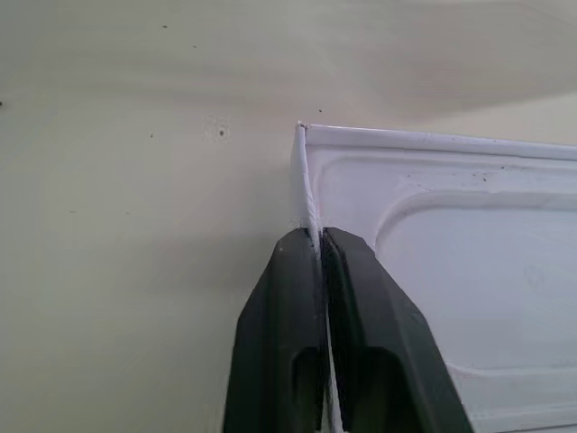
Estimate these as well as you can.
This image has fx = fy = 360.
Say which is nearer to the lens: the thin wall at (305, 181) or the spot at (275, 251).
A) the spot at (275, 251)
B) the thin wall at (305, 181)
A)
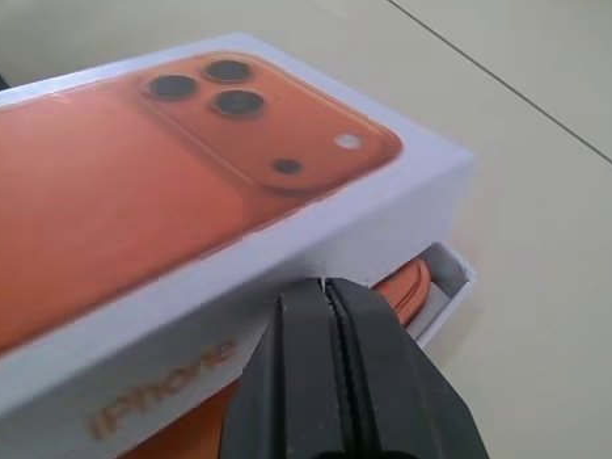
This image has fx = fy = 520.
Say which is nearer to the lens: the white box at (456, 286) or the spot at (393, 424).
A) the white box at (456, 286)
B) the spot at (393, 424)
B)
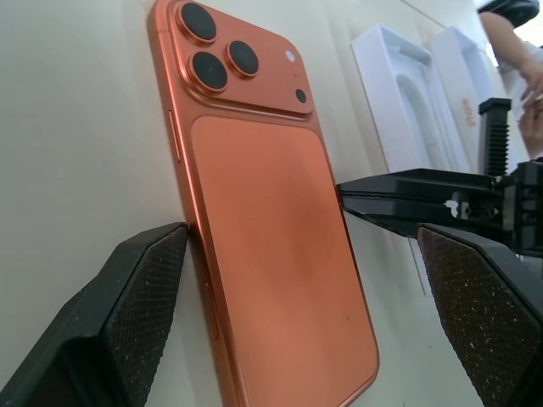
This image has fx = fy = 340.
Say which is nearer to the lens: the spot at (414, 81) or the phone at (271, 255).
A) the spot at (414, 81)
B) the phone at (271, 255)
B)
